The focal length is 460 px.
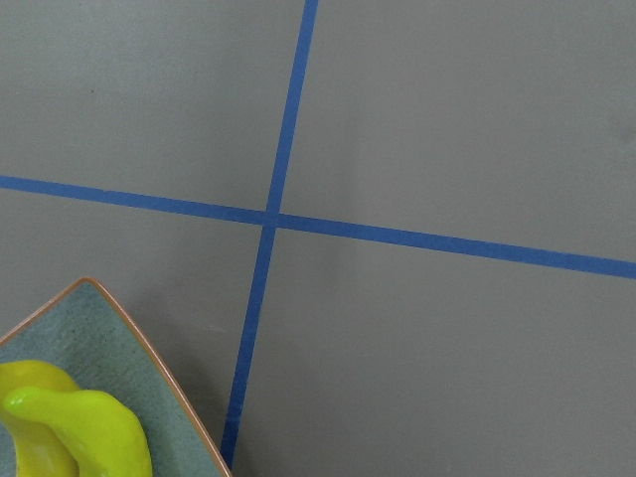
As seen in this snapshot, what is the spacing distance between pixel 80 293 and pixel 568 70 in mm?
342

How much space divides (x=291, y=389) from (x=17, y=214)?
257mm

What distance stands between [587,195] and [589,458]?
161 millimetres

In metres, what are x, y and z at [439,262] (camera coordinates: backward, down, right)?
(-0.304, 0.015, 0.080)

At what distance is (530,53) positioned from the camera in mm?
314

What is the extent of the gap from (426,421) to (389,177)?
6.36 inches

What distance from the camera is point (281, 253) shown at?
0.323 meters

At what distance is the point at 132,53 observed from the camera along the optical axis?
1.206 ft

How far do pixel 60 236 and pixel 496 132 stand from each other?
0.328 m

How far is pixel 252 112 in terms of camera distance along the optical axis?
13.48 inches

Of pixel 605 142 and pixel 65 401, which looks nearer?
pixel 65 401

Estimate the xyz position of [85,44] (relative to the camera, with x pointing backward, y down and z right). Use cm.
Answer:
(-37.7, -16.1, -19.0)

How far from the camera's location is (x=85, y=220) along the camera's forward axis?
0.353 meters

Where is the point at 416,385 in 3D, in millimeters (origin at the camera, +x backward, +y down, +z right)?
(-295, 93, 63)

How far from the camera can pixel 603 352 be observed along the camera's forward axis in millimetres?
280

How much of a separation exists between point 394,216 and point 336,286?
62mm

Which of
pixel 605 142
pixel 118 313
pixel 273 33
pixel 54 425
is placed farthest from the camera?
pixel 273 33

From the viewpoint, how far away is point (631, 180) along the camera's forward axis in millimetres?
291

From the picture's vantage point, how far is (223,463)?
24.8 centimetres

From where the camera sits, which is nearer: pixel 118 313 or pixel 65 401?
pixel 65 401

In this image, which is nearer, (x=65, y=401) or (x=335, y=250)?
(x=65, y=401)

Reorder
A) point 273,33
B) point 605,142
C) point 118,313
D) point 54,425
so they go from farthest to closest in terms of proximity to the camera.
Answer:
1. point 273,33
2. point 605,142
3. point 118,313
4. point 54,425

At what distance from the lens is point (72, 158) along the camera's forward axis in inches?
14.29
